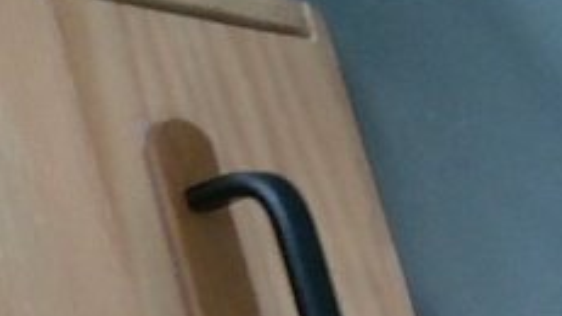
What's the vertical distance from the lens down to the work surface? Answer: 352mm.
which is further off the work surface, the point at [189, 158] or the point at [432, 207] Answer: The point at [189, 158].
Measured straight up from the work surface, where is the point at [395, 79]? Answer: 0mm.
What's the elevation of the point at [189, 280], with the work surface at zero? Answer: 146mm.
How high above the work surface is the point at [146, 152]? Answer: 146mm.
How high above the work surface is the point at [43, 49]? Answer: 175mm.
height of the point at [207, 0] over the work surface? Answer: 90mm.
